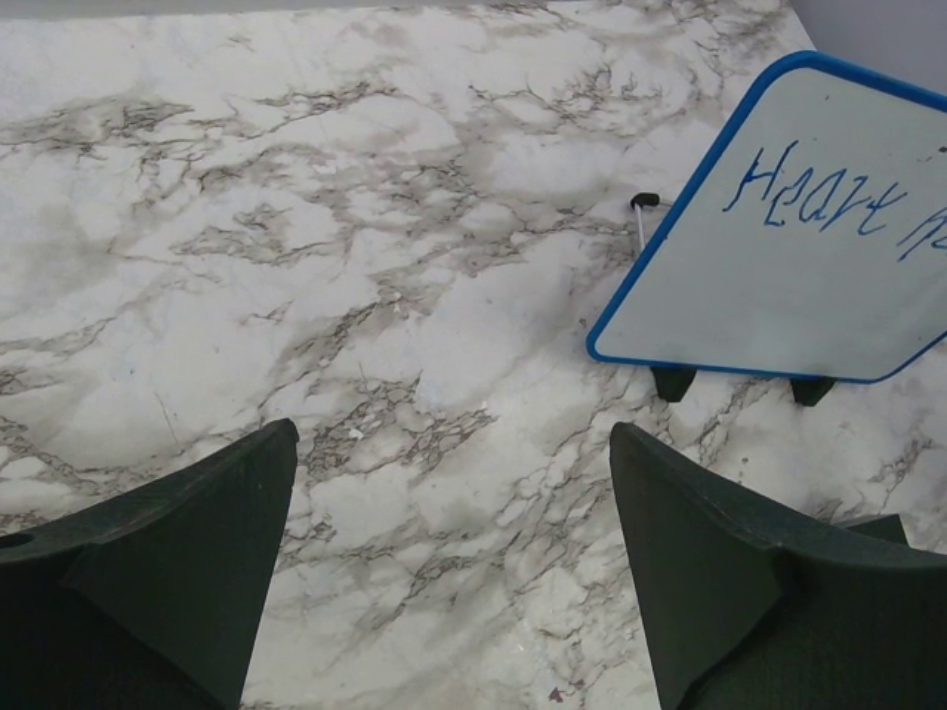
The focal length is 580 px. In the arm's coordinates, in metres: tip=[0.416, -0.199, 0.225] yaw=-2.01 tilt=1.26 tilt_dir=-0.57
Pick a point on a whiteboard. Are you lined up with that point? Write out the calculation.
Whiteboard: at (793, 262)
Going straight down, the gripper lands at: (336, 514)
Error right in the picture ≈ 0.248 m
Error up in the picture ≈ 0.149 m
Picture right, in the arm's axes = (cos(yaw), sin(yaw)) = (cos(-2.01), sin(-2.01)) = (-0.425, -0.905)
Picture up, in the arm's axes = (-sin(yaw), cos(yaw)) = (0.905, -0.425)
Move = error right · picture right + error up · picture up = 0.248 · (-0.425, -0.905) + 0.149 · (0.905, -0.425) = (0.029, -0.288) m
Target = tip + move = (0.416, -0.199) + (0.029, -0.288) = (0.445, -0.487) m
Distance to move = √(0.029² + (-0.288)²) = 0.289 m
Lined up (within 0.02 m)? 0.289 ≥ 0.02, so no
